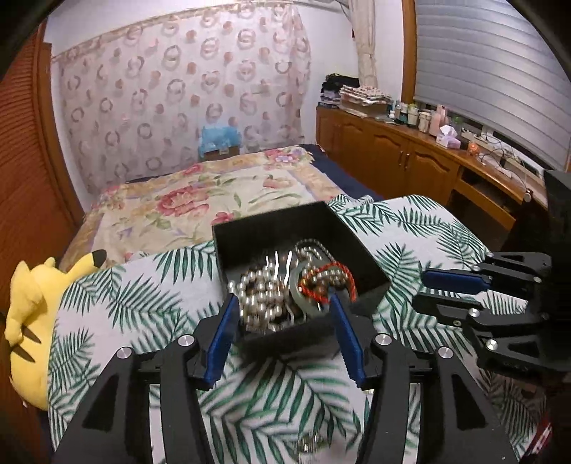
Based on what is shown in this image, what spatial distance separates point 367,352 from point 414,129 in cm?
173.7

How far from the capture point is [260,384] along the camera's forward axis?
0.507 ft

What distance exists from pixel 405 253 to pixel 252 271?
20.1 cm

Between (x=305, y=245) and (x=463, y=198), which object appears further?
(x=463, y=198)

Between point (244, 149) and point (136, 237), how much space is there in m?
1.458

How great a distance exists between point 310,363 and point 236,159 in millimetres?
1298

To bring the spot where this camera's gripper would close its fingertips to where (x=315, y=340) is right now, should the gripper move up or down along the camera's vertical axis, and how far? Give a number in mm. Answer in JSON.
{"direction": "down", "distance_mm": 51}

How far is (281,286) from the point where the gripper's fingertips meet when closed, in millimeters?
69

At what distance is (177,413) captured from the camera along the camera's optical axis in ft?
0.136

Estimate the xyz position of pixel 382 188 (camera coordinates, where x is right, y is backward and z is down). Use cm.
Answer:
(72.6, -150.0, -40.5)

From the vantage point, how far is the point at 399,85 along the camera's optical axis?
132.2cm

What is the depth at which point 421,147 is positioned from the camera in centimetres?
105.5

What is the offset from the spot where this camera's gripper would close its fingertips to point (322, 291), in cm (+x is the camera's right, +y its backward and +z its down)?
(3.4, -6.8, 1.0)

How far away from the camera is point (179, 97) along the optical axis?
1.387 meters

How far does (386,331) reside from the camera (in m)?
0.186

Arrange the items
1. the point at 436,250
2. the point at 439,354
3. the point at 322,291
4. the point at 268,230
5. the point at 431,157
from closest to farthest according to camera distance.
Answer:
the point at 439,354 < the point at 322,291 < the point at 268,230 < the point at 436,250 < the point at 431,157

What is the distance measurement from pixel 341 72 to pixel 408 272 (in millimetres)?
2289

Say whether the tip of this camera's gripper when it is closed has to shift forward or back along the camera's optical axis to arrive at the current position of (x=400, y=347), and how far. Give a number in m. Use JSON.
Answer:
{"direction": "back", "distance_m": 0.061}

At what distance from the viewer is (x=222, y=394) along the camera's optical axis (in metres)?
0.145

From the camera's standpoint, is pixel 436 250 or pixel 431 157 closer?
pixel 436 250

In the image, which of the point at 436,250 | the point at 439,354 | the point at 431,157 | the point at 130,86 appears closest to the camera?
the point at 439,354

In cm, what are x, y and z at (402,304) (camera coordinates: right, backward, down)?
(12.7, -20.8, 6.7)

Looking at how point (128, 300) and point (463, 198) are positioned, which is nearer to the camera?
point (128, 300)

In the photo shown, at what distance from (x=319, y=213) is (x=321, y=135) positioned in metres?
2.083

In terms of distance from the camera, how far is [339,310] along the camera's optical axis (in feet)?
0.335

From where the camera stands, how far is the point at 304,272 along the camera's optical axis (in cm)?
21.3

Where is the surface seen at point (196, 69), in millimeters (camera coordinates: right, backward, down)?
(-736, -1284, -1441)
